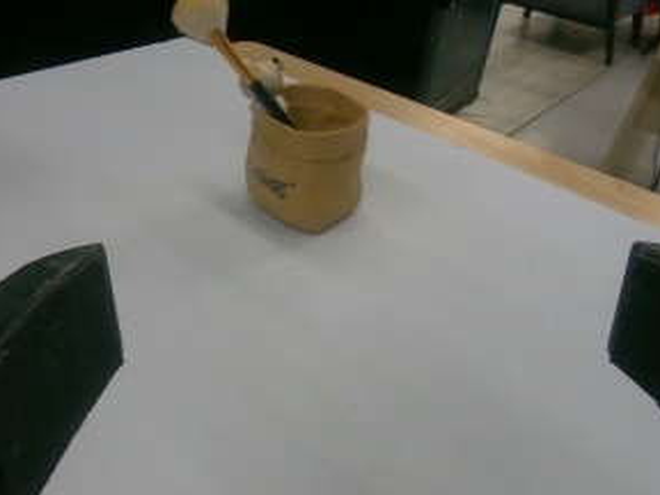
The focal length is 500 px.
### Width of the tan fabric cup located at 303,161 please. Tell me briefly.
About 0.076 meters across.

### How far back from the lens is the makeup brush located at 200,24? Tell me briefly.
Roughly 0.273 meters from the viewpoint.

